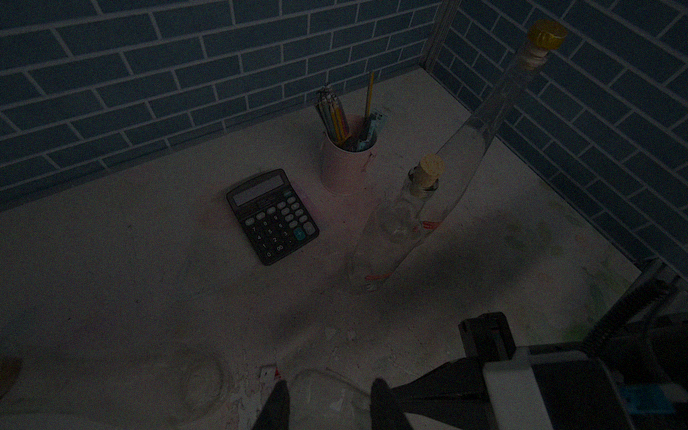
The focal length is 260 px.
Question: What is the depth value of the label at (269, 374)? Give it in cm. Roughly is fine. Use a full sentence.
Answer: The label at (269, 374) is at a depth of 37 cm.

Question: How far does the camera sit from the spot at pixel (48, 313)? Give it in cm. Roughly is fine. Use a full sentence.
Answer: In this image, the depth of the spot at pixel (48, 313) is roughly 36 cm.

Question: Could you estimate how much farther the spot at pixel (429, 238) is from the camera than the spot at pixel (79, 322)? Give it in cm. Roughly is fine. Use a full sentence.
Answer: Compared with the spot at pixel (79, 322), the spot at pixel (429, 238) is farther from the lens by 17 cm.

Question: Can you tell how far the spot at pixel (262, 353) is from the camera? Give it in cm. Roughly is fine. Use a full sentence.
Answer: The spot at pixel (262, 353) has a depth from the camera of 39 cm.

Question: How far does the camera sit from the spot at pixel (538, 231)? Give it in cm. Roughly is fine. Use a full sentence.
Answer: From the viewpoint of this photo, the spot at pixel (538, 231) is 60 cm away.

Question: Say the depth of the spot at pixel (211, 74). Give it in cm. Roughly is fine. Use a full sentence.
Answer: The camera is separated from the spot at pixel (211, 74) by 51 cm.

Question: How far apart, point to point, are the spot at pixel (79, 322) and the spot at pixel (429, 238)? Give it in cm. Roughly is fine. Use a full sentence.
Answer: The actual distance between the spot at pixel (79, 322) and the spot at pixel (429, 238) is close to 60 cm.

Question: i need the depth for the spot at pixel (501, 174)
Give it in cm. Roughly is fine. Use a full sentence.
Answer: Seen from the camera, the spot at pixel (501, 174) lies at a depth of 67 cm.

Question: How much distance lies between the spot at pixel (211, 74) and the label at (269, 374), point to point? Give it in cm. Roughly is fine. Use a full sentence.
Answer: The vector from the spot at pixel (211, 74) to the label at (269, 374) has a length of 51 cm.

